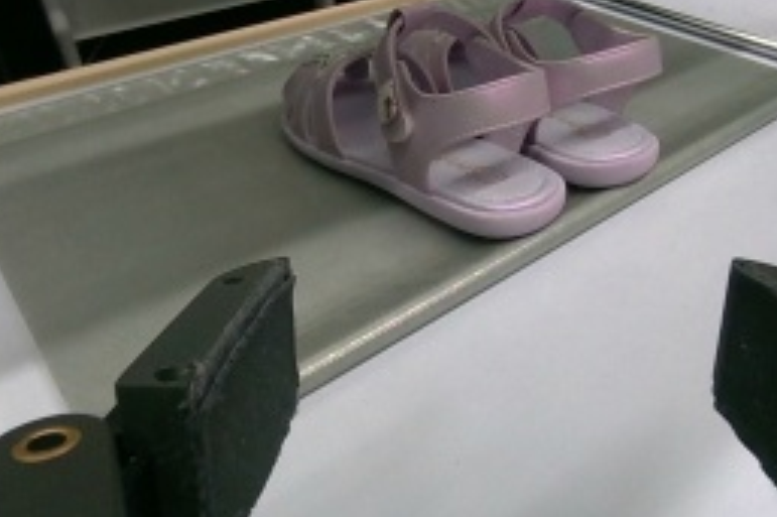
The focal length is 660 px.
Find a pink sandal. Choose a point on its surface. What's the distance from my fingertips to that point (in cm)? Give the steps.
Where the fingertips would meet: pixel (510, 294), depth ≈ 11.2 cm
Pink sandal: pixel (415, 137), depth ≈ 25.3 cm
Ahead = object depth - fingertip depth = 25.3 - 11.2 = 14.1 cm
Right of the fingertips ≈ -2.3 cm
Down from the fingertips ≈ -5.2 cm
Total distance = √(ahead² + right² + down²) = √(14.1² + (-2.3)² + (-5.2)²) = 15.2 cm
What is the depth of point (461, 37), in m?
0.288
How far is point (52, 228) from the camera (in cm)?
27.7
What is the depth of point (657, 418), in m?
0.201
